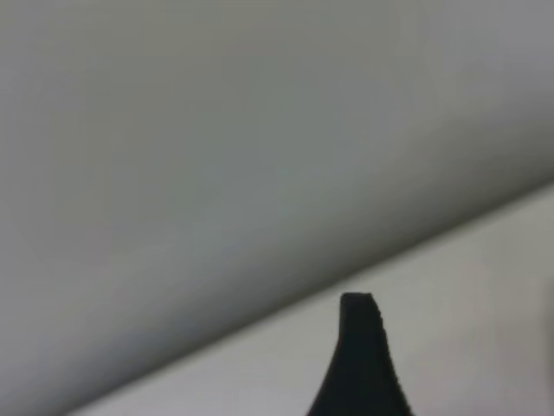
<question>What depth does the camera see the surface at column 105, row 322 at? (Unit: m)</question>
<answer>0.497</answer>
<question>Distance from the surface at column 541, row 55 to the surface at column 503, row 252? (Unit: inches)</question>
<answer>7.3</answer>
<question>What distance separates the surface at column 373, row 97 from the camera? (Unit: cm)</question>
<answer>43.6</answer>
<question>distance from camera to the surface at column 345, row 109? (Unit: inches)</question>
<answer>17.0</answer>
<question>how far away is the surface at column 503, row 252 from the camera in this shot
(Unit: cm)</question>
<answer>51.4</answer>
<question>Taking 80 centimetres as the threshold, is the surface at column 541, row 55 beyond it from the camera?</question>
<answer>no</answer>
